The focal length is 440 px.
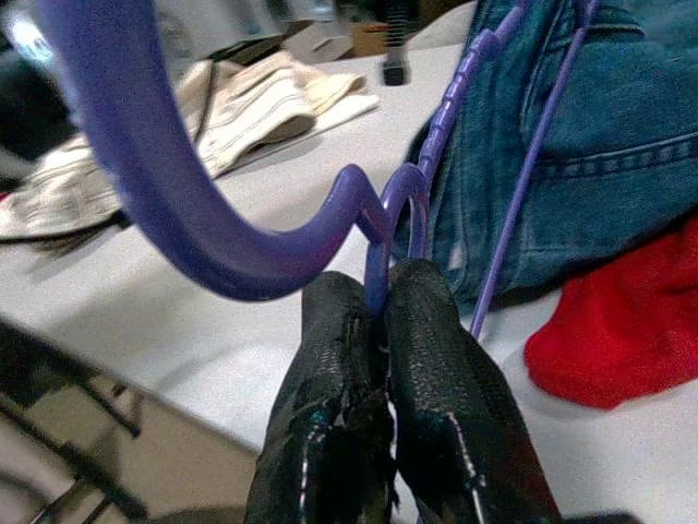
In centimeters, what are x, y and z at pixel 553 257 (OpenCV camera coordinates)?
(10.1, 0.0, 22.0)

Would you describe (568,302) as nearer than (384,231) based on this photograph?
No

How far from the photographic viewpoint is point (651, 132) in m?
0.206

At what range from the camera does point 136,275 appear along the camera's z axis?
428 millimetres

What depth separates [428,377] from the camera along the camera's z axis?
6.2 centimetres

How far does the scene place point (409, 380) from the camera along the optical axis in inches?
2.48

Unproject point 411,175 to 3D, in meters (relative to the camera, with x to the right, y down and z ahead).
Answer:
(0.014, -0.018, 0.100)

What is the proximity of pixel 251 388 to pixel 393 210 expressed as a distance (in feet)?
0.708

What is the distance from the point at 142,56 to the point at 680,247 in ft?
0.785

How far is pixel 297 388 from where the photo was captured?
0.064 m

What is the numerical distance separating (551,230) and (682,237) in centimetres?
5.9

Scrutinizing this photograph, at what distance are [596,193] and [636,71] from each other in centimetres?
5.9

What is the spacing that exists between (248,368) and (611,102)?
0.831ft

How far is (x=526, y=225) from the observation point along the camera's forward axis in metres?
0.228

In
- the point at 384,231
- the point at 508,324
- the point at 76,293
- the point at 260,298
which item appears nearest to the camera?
the point at 260,298

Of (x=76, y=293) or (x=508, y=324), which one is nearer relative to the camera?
(x=508, y=324)

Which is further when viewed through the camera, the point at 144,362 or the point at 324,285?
the point at 144,362

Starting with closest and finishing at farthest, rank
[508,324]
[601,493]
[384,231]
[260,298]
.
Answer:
[260,298]
[384,231]
[601,493]
[508,324]

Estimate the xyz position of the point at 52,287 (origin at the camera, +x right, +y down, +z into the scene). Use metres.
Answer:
(-0.306, 0.032, 0.451)

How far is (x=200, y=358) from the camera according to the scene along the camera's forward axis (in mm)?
306

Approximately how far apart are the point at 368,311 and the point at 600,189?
0.185m

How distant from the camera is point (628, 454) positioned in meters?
0.184

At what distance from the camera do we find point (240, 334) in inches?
12.47
